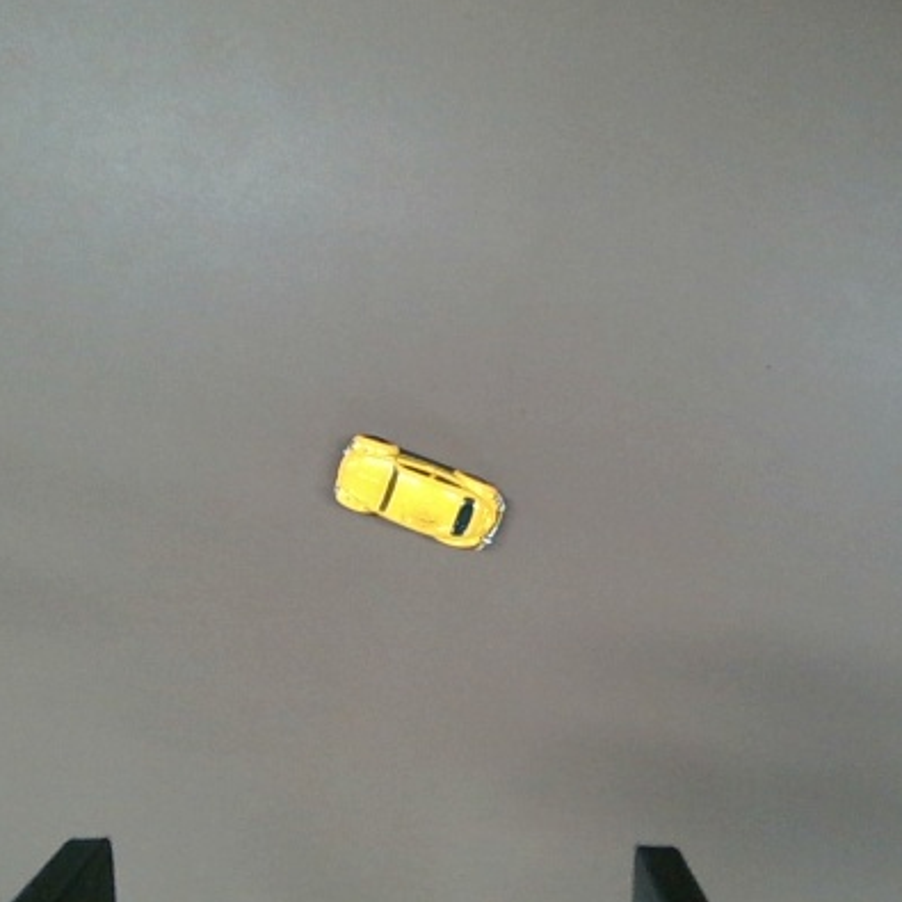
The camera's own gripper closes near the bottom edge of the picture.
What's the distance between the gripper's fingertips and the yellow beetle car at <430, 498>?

It measures 40.0 centimetres.

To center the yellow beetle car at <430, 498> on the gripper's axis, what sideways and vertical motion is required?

Move 0.9 centimetres to the right and 4.1 centimetres up.

